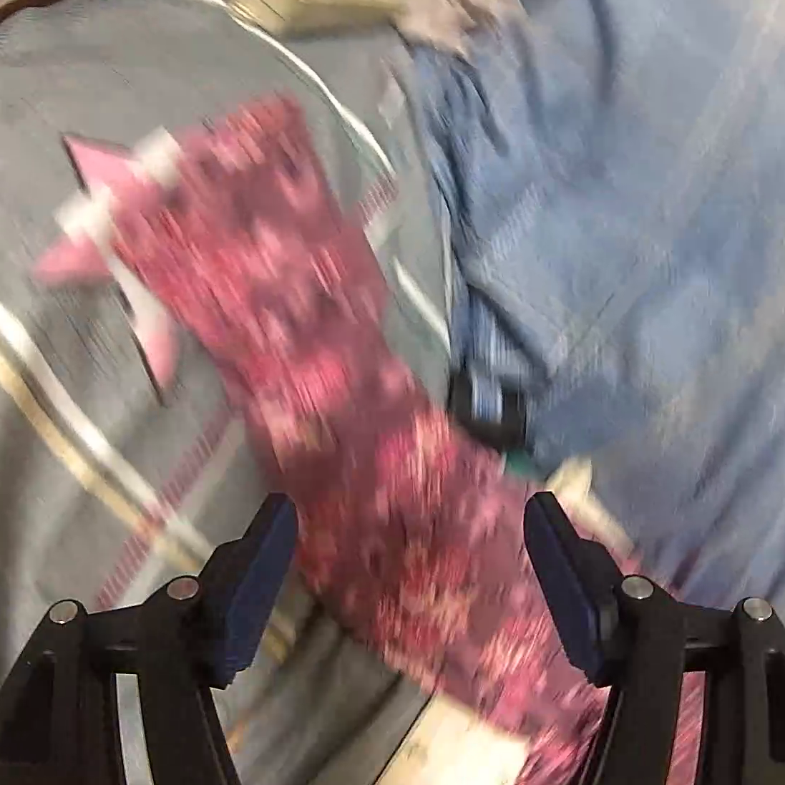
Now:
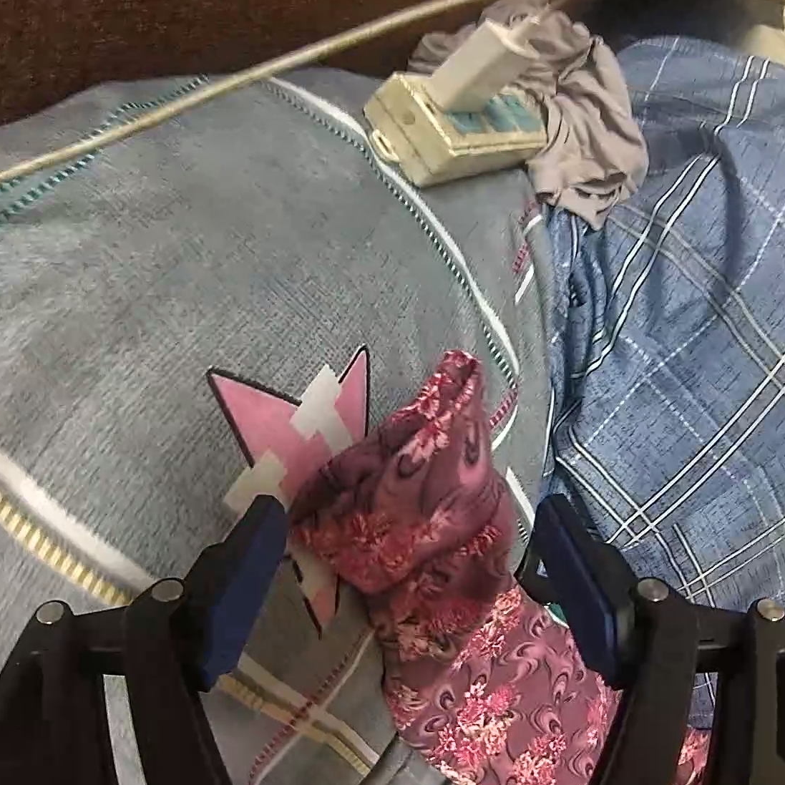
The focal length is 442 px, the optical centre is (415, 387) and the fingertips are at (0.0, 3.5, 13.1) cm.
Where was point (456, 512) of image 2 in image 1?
[288, 235]
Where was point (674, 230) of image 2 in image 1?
[545, 45]
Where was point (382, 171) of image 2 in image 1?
[239, 25]
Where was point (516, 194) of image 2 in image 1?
[384, 45]
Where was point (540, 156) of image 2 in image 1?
[407, 14]
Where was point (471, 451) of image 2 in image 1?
[295, 168]
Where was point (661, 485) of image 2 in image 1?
[598, 294]
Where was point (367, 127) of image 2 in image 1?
[227, 0]
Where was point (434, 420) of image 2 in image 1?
[244, 137]
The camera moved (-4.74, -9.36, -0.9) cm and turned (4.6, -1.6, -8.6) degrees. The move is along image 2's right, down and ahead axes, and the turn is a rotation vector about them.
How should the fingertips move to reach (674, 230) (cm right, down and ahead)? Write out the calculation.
Match in image 1: (545, 45)
Lens distortion: too large to triangulate
Estimated depth ~ 25.9 cm
Right of the camera ~ 18.3 cm
Down from the camera ~ -11.1 cm
From the fingertips = (right, down, depth) - fingertips = (18.3, -11.1, 25.9) - (0.0, 3.5, 13.1) = (18.3, -14.6, 12.8) cm
Between the fingers? no
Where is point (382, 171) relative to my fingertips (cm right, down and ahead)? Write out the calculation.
Match in image 1: (239, 25)
Lens distortion: too large to triangulate
Estimated depth ~ 19.1 cm
Right of the camera ~ -1.5 cm
Down from the camera ~ -10.2 cm
From the fingertips = (right, down, depth) - fingertips = (-1.5, -10.2, 19.1) - (0.0, 3.5, 13.1) = (-1.5, -13.7, 6.0) cm
Between the fingers? no
